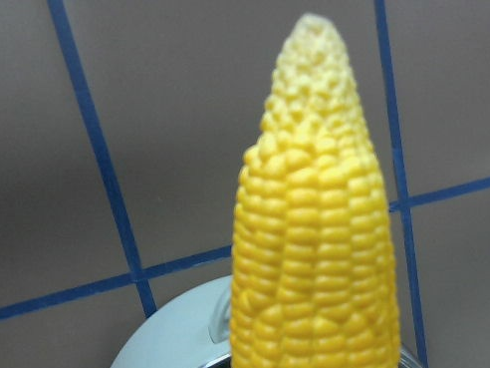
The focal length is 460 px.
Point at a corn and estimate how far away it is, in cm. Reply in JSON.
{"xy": [315, 341], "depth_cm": 10.9}
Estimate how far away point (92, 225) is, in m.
0.34
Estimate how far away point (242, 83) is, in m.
0.35
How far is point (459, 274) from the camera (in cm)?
45.0
